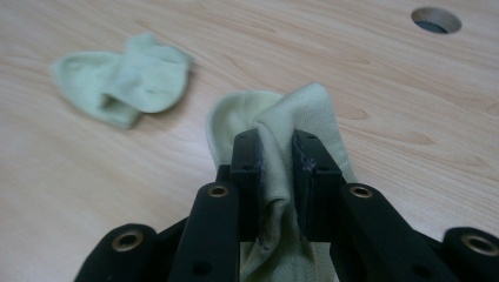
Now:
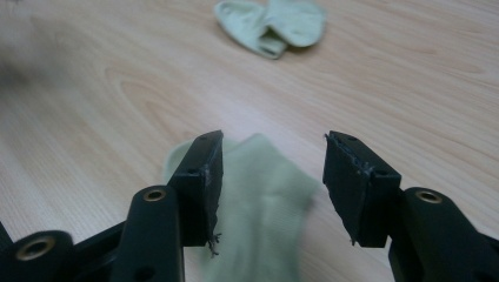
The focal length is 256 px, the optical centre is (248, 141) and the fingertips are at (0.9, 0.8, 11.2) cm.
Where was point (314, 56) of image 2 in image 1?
[178, 118]
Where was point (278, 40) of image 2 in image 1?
[126, 107]
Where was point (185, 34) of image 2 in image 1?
[21, 102]
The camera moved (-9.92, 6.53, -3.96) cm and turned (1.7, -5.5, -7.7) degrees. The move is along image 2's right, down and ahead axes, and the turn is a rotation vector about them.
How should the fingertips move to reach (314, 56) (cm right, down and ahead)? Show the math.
In image 1: (178, 118)
Lens distortion: small
Corrected for the turn = (178, 118) rotated by (-1.7, 5.5, 7.7) degrees = (207, 119)
Shift in x = 207 − 314 = -107 px
Pixels from centre = 207 − 248 = -41 px
Depth = (focal length × move right − pixels from centre × move ahead) / shift = (256 × (-9.92) − (-41) × (-3.96)) / (-107) = (-2539.52 − 162.36) / (-107) = -2701.88 / (-107) = 25.3 cm
Right of the camera = (x − centre x) × depth / focal length = (314 − 248) × 25.3 / 256 = 6.5 cm
Down from the camera = (y − centre y) × depth / focal length = (56 − 141) × 25.3 / 256 = -8.4 cm
Offset = (right, down, depth) − fingertips = (6.5, -8.4, 25.3) − (0.9, 0.8, 11.2) = (5.6, -9.2, 14.1) cm
Between the fingers? no
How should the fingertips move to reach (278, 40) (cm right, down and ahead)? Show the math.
In image 1: (126, 107)
Lens distortion: small
Corrected for the turn = (126, 107) rotated by (-1.7, 5.5, 7.7) degrees = (160, 102)
Shift in x = 160 − 278 = -118 px
Pixels from centre = 160 − 248 = -88 px
Depth = (focal length × move right − pixels from centre × move ahead) / shift = (256 × (-9.92) − (-88) × (-3.96)) / (-118) = (-2539.52 − 348.48) / (-118) = -2888 / (-118) = 24.5 cm
Right of the camera = (x − centre x) × depth / focal length = (278 − 248) × 24.5 / 256 = 2.9 cm
Down from the camera = (y − centre y) × depth / focal length = (40 − 141) × 24.5 / 256 = -9.7 cm
Offset = (right, down, depth) − fingertips = (2.9, -9.7, 24.5) − (0.9, 0.8, 11.2) = (2.0, -10.5, 13.3) cm
Between the fingers? no
